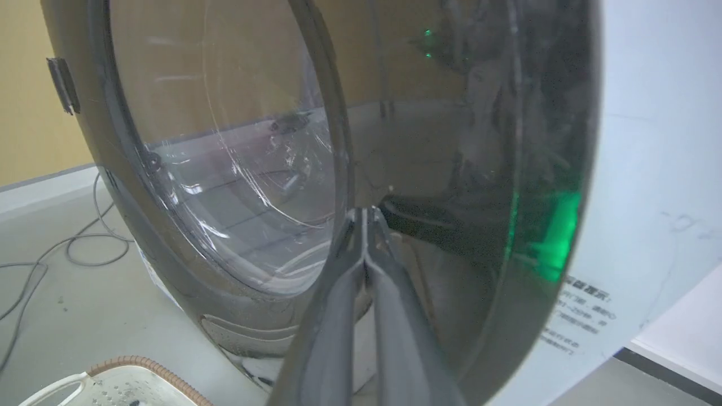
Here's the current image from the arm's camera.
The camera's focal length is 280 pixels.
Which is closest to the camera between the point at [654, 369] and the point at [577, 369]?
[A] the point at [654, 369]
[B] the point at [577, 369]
[B]
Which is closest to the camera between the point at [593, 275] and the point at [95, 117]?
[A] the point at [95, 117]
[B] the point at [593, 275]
[B]
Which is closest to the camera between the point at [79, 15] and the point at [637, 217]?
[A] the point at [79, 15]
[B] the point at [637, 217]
[B]
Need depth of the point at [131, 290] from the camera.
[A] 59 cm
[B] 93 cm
[A]
